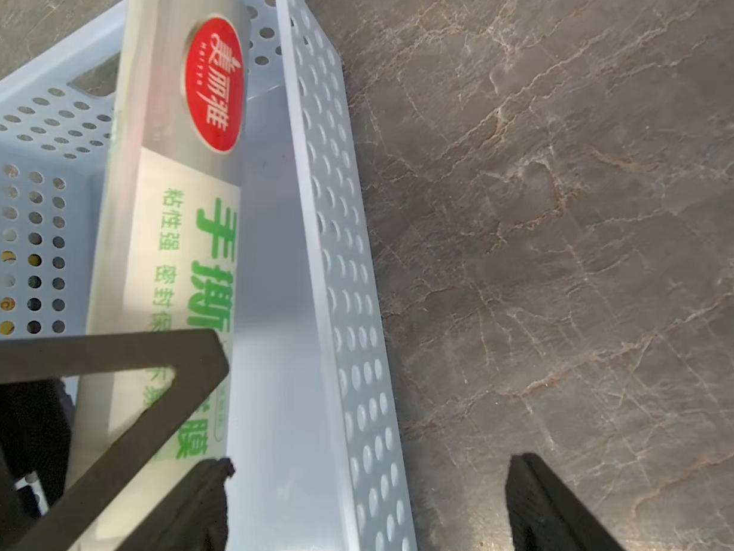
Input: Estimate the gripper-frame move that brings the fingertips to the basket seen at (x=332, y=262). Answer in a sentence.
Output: The three-part move needed to put the fingertips on the basket seen at (x=332, y=262) is 14 millimeters left, 16 millimeters up and 82 millimeters forward.
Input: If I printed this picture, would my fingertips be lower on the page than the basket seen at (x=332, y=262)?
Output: Yes.
